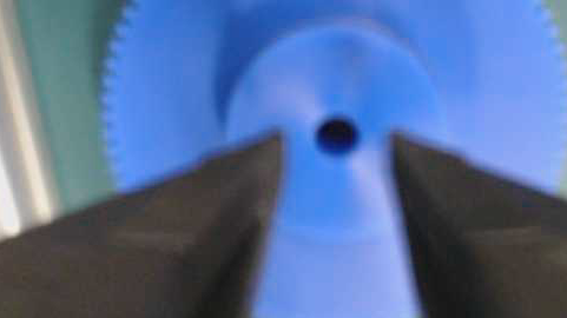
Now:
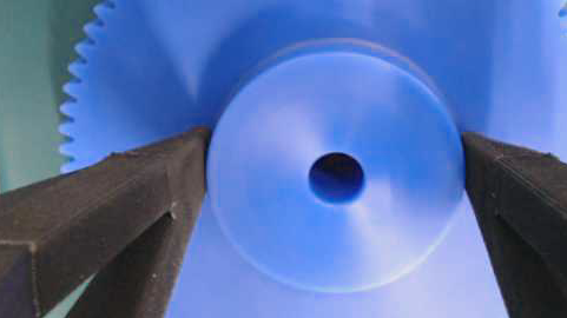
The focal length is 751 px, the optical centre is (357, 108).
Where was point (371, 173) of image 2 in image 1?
[367, 130]
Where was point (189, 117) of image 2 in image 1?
[208, 96]
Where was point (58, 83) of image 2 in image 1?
[97, 81]
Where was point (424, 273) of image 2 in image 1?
hidden
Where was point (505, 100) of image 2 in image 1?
[477, 60]
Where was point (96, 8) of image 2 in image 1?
[123, 11]
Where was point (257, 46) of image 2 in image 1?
[260, 31]
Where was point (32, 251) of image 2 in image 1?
on the gripper
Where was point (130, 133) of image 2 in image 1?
[159, 115]
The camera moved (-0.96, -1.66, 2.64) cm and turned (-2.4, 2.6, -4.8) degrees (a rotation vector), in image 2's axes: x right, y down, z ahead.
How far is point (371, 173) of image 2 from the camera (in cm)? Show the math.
Match in image 1: (367, 130)
Lens distortion: small
With the camera's turn undone = (367, 130) rotated by (2.4, -2.6, 4.8) degrees = (332, 98)
Parallax in y = 98 - 173 = -75 px
Pixels from centre = 98 - 108 = -10 px
Depth = (focal length × move down - pixels from centre × move ahead) / parallax = (751 × (-1.66) - (-10) × 2.64) / (-75) = (-1246.66 - (-26.4)) / (-75) = -1220.26 / (-75) = 16.3 cm
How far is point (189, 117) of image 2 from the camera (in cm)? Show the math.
Match in image 1: (208, 96)
Lens distortion: small
With the camera's turn undone = (208, 96) rotated by (2.4, -2.6, 4.8) degrees = (175, 50)
Parallax in y = 50 - 117 = -67 px
Pixels from centre = 50 - 108 = -58 px
Depth = (focal length × move down - pixels from centre × move ahead) / parallax = (751 × (-1.66) - (-58) × 2.64) / (-67) = (-1246.66 - (-153.12)) / (-67) = -1093.54 / (-67) = 16.3 cm
